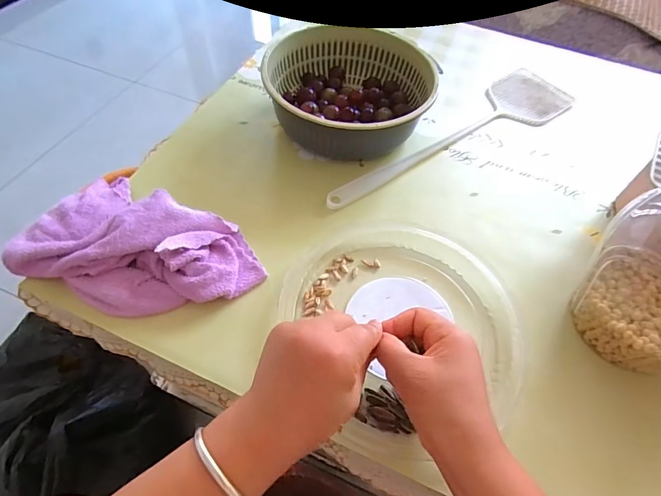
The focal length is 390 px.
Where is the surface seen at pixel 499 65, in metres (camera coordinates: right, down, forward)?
(0.285, -0.308, 0.667)

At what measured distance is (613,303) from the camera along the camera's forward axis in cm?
37.4

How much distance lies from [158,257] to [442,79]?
517 millimetres

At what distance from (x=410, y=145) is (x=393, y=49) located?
150mm

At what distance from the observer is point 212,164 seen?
0.49m

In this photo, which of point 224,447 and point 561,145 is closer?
point 224,447

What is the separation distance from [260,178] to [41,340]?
435 millimetres

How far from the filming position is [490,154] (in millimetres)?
548

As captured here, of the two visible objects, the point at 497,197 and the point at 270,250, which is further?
the point at 497,197

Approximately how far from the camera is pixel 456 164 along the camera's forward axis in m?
0.53

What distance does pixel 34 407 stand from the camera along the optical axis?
604 millimetres

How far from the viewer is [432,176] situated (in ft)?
1.70

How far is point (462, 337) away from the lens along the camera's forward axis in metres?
0.30

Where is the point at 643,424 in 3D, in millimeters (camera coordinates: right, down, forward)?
(275, 155, 347)

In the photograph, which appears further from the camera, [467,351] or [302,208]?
[302,208]

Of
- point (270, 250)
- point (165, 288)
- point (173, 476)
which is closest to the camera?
point (173, 476)

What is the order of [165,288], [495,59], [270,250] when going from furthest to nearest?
[495,59]
[270,250]
[165,288]

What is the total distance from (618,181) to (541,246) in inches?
6.45

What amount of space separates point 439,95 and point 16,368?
80.6 centimetres

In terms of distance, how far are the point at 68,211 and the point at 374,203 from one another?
339mm

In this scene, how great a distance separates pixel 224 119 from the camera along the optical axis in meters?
0.56

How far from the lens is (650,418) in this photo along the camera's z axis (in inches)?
13.79

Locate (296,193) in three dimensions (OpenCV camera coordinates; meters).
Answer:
(-0.042, -0.067, 0.484)
